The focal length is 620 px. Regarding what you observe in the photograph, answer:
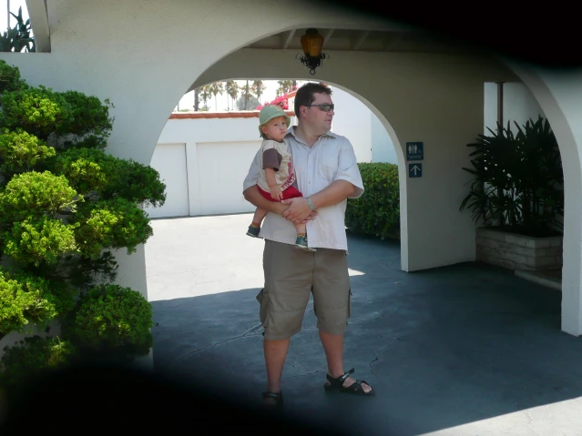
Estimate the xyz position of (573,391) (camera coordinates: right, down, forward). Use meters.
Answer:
(1.75, 1.08, 3.80)

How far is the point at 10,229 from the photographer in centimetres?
294

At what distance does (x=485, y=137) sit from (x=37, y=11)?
5.47m

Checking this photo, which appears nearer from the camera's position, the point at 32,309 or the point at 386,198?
the point at 32,309

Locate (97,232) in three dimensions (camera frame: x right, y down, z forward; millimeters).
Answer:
(-897, 67, 2941)

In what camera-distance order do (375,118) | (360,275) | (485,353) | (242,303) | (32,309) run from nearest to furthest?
(32,309) → (485,353) → (242,303) → (360,275) → (375,118)

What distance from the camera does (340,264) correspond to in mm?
3629

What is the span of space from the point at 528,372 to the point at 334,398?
136 centimetres

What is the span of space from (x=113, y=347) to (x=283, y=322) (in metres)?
0.94

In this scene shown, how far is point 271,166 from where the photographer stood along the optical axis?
10.9 ft

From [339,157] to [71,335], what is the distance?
170 cm

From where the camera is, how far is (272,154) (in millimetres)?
3315

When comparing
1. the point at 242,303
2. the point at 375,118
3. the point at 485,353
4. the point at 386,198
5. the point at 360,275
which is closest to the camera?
the point at 485,353

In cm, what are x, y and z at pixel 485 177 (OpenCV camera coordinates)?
(236, -49, 748)

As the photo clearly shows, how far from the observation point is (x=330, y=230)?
349 centimetres

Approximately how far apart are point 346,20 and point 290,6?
0.49 m

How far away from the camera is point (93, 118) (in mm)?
3368

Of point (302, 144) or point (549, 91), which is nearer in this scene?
point (302, 144)

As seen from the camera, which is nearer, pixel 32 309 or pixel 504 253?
pixel 32 309

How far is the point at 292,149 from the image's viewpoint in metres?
3.56

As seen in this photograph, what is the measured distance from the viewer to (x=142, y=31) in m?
3.82

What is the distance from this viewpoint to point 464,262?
803 centimetres

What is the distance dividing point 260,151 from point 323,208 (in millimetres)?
476
